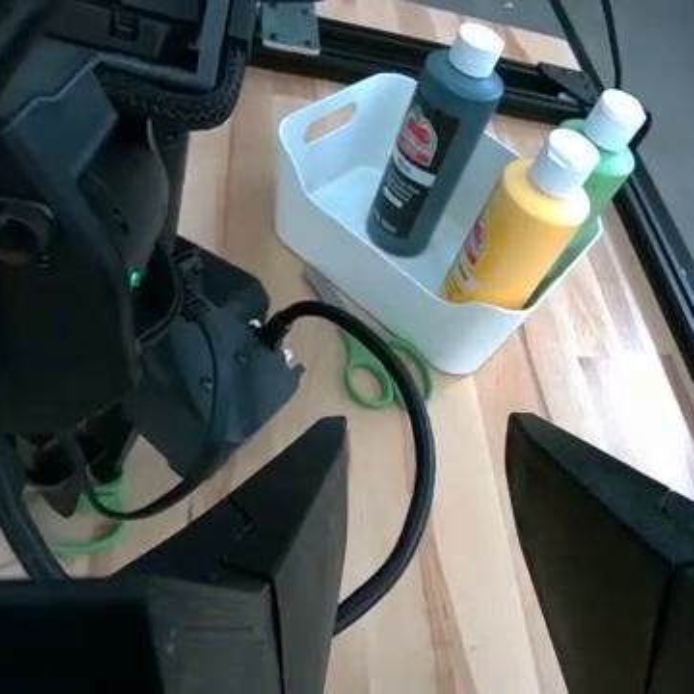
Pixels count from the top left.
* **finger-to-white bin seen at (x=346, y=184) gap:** 16.0 in
